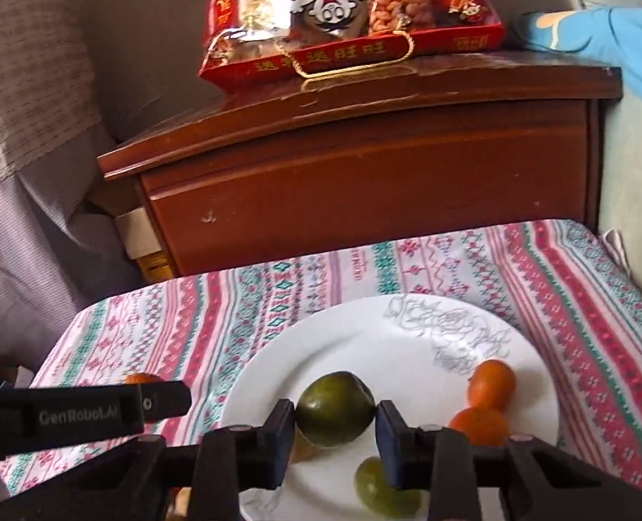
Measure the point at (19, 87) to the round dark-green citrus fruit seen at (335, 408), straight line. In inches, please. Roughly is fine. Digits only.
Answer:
25
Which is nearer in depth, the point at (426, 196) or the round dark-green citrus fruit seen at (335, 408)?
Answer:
round dark-green citrus fruit seen at (335, 408)
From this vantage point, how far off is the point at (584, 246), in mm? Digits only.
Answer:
331
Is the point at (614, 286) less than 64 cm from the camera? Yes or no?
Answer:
yes
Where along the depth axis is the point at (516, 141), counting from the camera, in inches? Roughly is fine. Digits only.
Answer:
13
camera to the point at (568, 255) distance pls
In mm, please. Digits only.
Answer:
327
